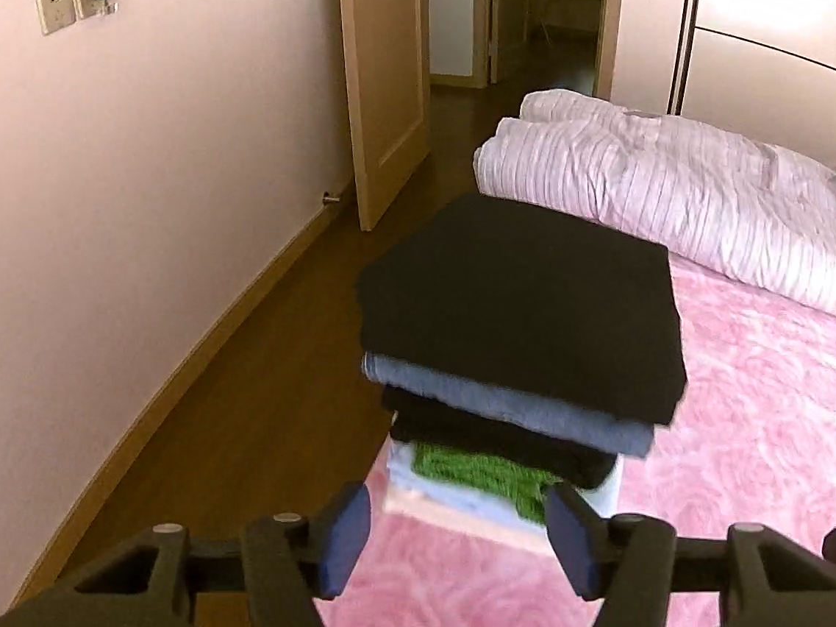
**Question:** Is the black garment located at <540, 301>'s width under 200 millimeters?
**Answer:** nope

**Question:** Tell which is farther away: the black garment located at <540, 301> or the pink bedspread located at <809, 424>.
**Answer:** the pink bedspread

